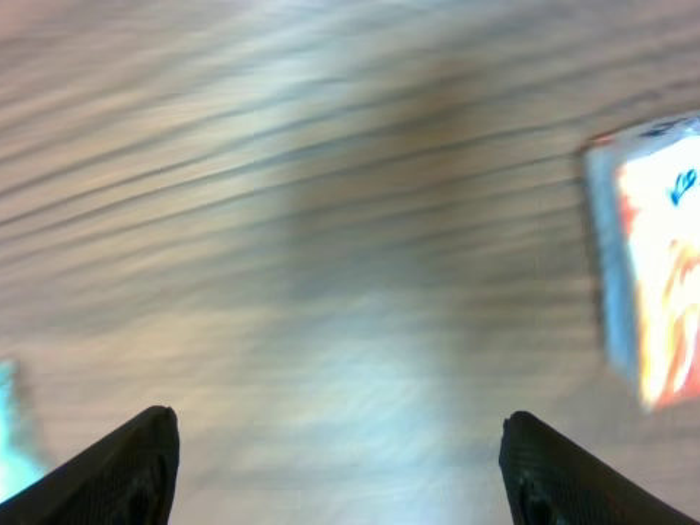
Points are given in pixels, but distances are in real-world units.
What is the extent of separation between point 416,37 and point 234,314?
0.335 ft

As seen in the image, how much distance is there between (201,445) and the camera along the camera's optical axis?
0.187 m

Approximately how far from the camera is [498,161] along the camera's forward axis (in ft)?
0.436

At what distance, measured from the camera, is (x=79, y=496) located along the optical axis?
0.200ft

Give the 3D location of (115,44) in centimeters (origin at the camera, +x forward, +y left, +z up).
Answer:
(12.8, 6.4, 6.0)

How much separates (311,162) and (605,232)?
0.089 meters

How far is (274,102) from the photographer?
0.430 ft

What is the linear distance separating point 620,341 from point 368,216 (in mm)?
92

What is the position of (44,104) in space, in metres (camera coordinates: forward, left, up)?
(0.136, 0.090, 0.046)

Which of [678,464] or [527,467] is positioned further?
[678,464]

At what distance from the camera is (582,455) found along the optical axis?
2.83 inches

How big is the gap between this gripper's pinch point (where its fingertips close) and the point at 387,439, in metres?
0.091

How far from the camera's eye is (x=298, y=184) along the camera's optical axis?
0.460 ft

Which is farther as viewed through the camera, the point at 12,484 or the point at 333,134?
the point at 12,484

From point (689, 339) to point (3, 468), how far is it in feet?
0.895

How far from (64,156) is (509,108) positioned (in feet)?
0.430

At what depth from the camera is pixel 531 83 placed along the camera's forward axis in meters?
0.124

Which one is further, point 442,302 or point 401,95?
point 442,302

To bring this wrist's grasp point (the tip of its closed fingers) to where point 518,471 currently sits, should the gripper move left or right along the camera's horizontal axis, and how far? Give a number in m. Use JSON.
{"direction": "right", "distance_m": 0.032}

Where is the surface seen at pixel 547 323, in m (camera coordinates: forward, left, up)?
(0.153, -0.064, -0.019)

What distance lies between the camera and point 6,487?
0.208 meters

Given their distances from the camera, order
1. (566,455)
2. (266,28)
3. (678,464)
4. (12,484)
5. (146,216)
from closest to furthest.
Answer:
(566,455) → (266,28) → (146,216) → (678,464) → (12,484)

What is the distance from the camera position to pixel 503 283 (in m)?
0.148

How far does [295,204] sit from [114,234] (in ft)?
0.200

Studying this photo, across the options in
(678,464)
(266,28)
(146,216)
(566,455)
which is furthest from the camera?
(678,464)

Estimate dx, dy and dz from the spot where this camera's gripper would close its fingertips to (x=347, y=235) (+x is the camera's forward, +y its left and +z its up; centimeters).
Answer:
(5.1, -0.1, 4.3)

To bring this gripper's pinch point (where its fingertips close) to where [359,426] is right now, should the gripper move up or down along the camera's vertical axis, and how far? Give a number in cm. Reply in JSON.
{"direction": "down", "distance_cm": 2.7}
